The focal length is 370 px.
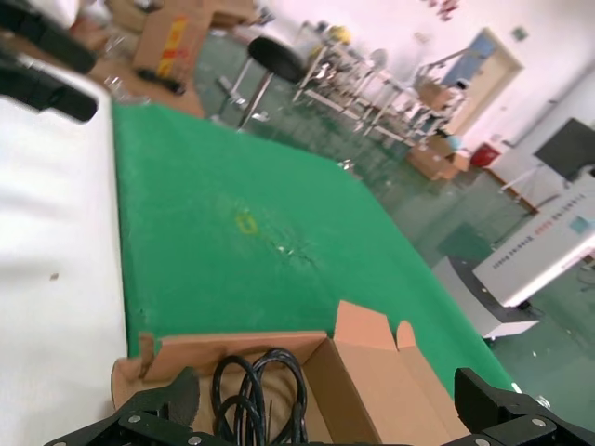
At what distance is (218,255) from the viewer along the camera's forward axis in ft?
1.494

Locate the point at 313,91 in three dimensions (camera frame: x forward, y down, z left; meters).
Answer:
(4.836, -1.779, -0.189)

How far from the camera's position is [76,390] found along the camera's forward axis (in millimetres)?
271

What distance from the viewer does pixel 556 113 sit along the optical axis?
20.095 ft

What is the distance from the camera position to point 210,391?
316 millimetres

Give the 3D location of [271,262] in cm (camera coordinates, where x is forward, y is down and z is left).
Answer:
(50.2, 5.1, 3.9)

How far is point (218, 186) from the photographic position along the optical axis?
0.570m

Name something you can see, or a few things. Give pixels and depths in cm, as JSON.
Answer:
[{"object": "box wall", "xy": [368, 395], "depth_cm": 35.5}]

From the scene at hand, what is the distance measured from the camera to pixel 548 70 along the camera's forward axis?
5.938 meters

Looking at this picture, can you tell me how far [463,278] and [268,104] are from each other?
265.7cm

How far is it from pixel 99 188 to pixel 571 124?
23.666 ft

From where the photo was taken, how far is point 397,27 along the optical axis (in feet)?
16.035

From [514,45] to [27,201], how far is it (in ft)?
22.504

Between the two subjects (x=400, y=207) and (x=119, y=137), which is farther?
(x=400, y=207)

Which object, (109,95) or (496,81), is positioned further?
(496,81)

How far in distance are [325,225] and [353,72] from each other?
15.196 feet

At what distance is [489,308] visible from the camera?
2.067 m

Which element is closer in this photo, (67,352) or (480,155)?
(67,352)
